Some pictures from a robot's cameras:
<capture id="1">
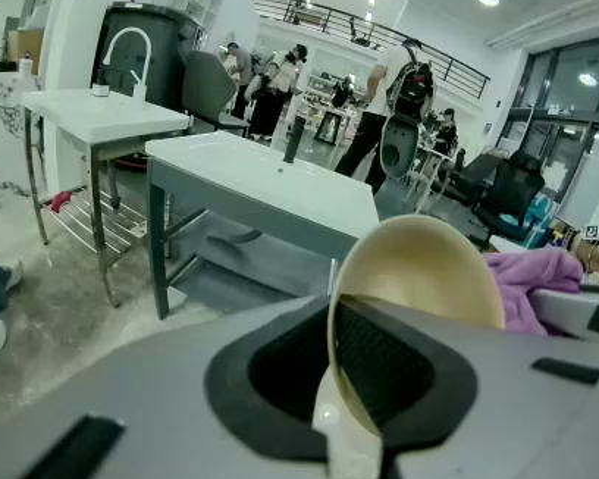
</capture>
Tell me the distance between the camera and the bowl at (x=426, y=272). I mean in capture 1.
approximately 5.1 inches

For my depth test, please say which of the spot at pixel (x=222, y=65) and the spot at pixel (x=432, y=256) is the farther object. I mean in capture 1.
the spot at pixel (x=222, y=65)

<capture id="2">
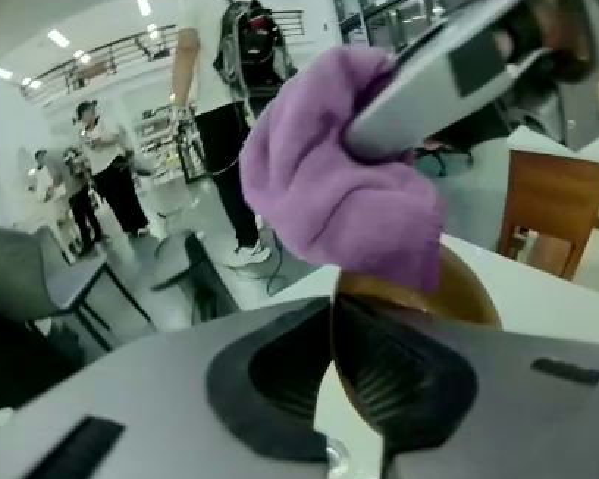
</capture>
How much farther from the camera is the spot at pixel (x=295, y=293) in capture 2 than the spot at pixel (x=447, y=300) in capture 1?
8.8 inches

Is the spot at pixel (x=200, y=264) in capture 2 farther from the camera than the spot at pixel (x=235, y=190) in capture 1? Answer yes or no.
no

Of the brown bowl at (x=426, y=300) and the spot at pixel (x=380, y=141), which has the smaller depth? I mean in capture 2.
the spot at pixel (x=380, y=141)

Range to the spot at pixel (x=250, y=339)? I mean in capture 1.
approximately 3.1 inches

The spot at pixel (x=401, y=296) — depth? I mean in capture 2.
approximately 5.4 inches

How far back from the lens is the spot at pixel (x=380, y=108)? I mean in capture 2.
approximately 2.9 inches

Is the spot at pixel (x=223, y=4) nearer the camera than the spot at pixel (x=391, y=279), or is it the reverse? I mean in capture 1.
the spot at pixel (x=391, y=279)

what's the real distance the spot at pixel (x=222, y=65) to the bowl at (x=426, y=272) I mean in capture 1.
approximately 55.0 inches

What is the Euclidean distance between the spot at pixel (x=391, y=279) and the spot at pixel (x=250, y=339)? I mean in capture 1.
approximately 3.6 inches

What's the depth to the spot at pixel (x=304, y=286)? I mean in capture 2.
approximately 14.1 inches

